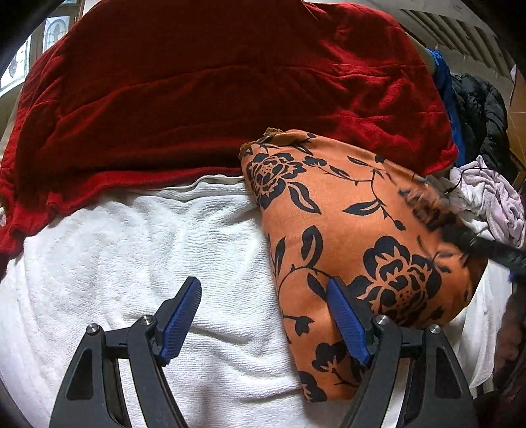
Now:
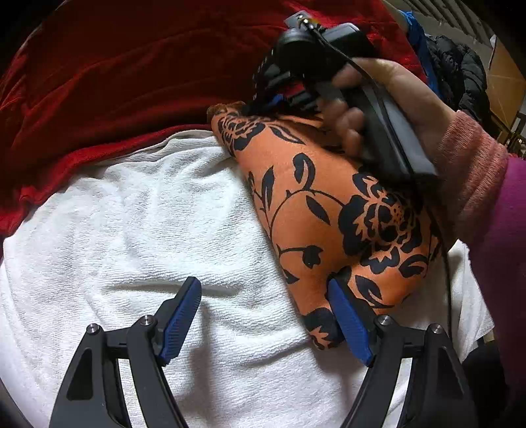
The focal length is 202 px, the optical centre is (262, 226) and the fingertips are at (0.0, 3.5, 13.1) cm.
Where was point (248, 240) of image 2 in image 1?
[263, 296]
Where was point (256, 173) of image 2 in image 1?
[272, 238]
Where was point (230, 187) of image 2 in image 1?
[252, 241]
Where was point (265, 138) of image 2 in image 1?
[283, 203]
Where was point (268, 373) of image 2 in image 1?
[263, 408]
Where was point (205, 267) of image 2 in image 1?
[222, 316]
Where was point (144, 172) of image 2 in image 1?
[173, 211]
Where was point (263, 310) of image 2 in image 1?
[267, 359]
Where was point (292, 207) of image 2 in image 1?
[294, 281]
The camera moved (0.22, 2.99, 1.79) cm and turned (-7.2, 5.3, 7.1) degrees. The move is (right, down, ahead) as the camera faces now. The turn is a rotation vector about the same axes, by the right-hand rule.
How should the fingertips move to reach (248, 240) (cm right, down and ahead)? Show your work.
Same point in image 1: (263, 296)
Lens distortion: too large to triangulate
Estimated depth ≈ 16.2 cm
Right of the camera = (x - centre x) · depth / focal length = (248 - 262) · 16.2 / 202 = -1.1 cm
Down from the camera = (y - centre y) · depth / focal length = (240 - 226) · 16.2 / 202 = 1.1 cm
Offset = (right, down, depth) - fingertips = (-1.1, 1.1, 16.2) - (0.0, 3.5, 13.1) = (-1.1, -2.4, 3.1) cm
Between the fingers? no
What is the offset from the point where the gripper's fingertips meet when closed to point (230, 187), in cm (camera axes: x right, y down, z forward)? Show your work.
Same point in image 1: (252, 241)
Lens distortion: small
Without the rotation = (252, 241) rotated by (7.2, -5.3, -7.1) degrees = (234, 218)
Parallax in y = 218 - 187 = 31 px
Pixels from centre = 218 - 226 = -8 px
Depth = (focal length · move down - pixels from centre · move ahead) / parallax = (202 · 2.99 - (-8) · 1.79) / 31 = (603.98 - (-14.32)) / 31 = 618.3 / 31 = 19.9 cm
Right of the camera ≈ -3.3 cm
Down from the camera ≈ -3.9 cm
Offset = (right, down, depth) - fingertips = (-3.3, -3.9, 19.9) - (0.0, 3.5, 13.1) = (-3.3, -7.4, 6.8) cm
Between the fingers? no
